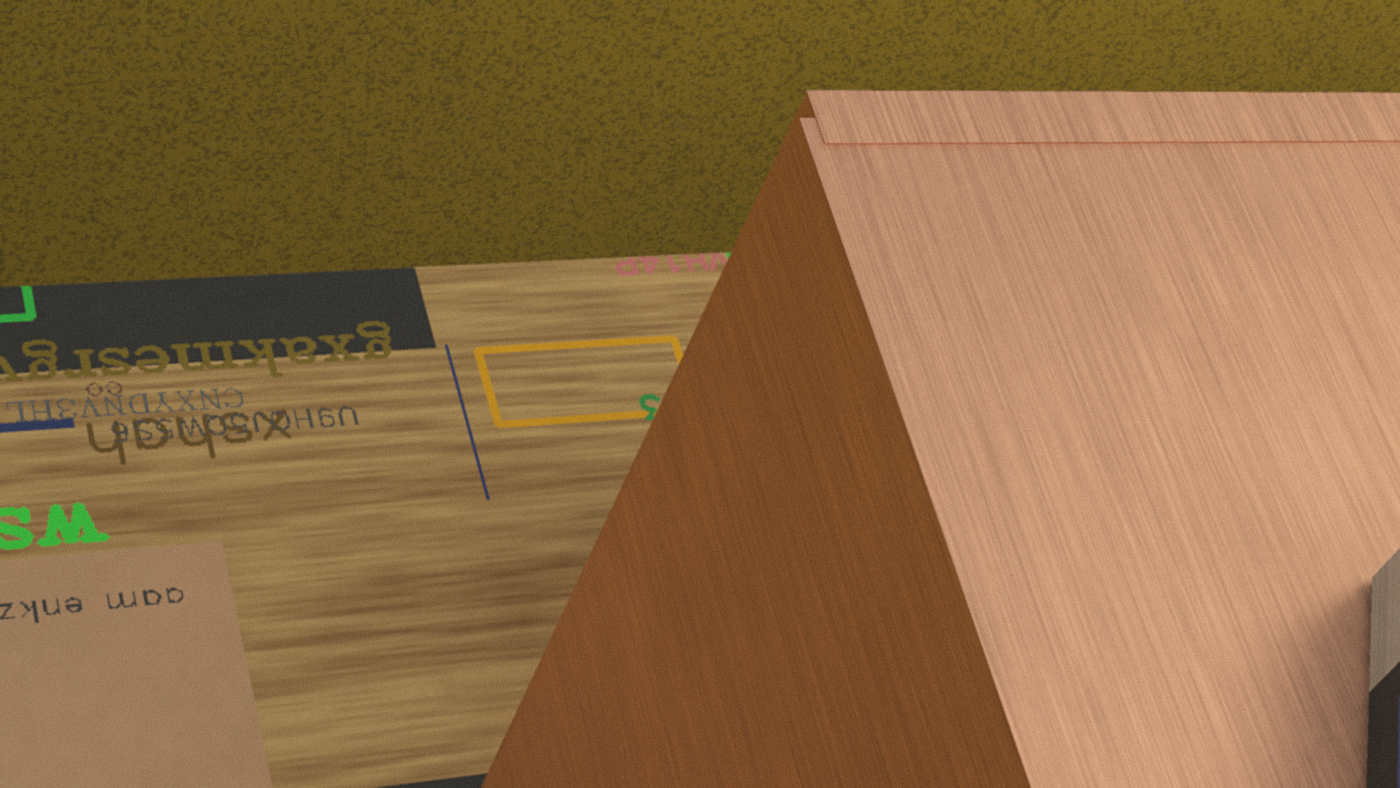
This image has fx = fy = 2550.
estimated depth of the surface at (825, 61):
129.6 cm
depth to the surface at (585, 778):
66.1 cm
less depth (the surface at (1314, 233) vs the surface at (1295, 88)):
the surface at (1314, 233)
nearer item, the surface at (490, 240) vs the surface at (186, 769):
the surface at (186, 769)
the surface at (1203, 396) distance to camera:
50.4 cm
